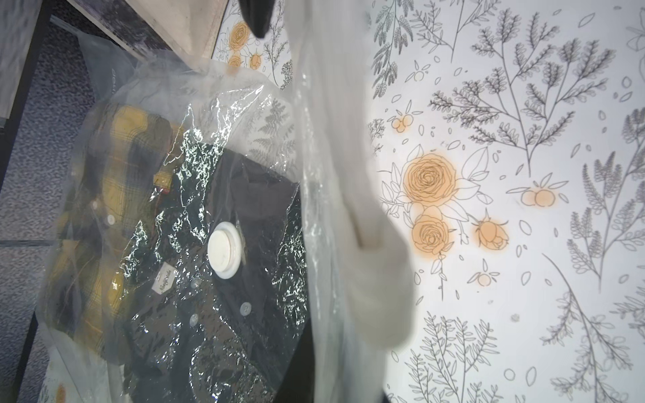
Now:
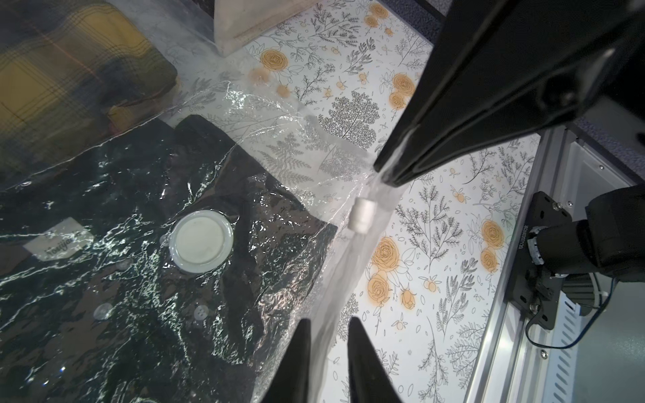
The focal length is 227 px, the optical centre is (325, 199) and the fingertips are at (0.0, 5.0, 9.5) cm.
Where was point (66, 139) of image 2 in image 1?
[143, 214]
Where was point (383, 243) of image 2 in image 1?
[422, 167]
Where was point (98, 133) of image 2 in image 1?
[156, 199]
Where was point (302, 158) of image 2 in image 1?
[290, 120]
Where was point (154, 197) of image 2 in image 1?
[193, 230]
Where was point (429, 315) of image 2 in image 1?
[549, 250]
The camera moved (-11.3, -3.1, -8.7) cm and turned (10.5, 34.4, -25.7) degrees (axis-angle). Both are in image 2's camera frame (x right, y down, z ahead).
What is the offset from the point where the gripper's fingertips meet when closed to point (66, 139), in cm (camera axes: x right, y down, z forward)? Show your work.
In image 1: (143, 214)
Lens distortion: small
Corrected for the turn = (143, 214) rotated by (-10.5, -34.4, 25.7) degrees = (-370, 41)
Shift in x = -370 - 66 = -436 px
Pixels from centre = -370 - 325 = -695 px
Depth = (focal length * move right - pixels from centre * move ahead) / shift = (227 * (-11.3) - (-695) * (-8.7)) / (-436) = (-2565.1 - 6046.5) / (-436) = -8611.6 / (-436) = 19.8 cm
Right of the camera ≈ -22.7 cm
Down from the camera ≈ -5.0 cm
Offset = (right, down, depth) - fingertips = (-22.7, -5.0, 19.8) - (0.0, 5.0, 9.5) = (-22.7, -10.0, 10.3) cm
Between the fingers? no
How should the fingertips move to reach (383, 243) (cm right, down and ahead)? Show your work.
In image 1: (422, 167)
Lens distortion: small
Corrected for the turn = (422, 167) rotated by (-10.5, -34.4, 25.7) degrees = (279, 222)
Shift in x = 279 - 383 = -104 px
Pixels from centre = 279 - 325 = -46 px
Depth = (focal length * move right - pixels from centre * move ahead) / shift = (227 * (-11.3) - (-46) * (-8.7)) / (-104) = (-2565.1 - 400.2) / (-104) = -2965.3 / (-104) = 28.5 cm
Right of the camera ≈ 7.3 cm
Down from the camera ≈ 5.2 cm
Offset = (right, down, depth) - fingertips = (7.3, 5.2, 28.5) - (0.0, 5.0, 9.5) = (7.3, 0.2, 19.0) cm
Between the fingers? no
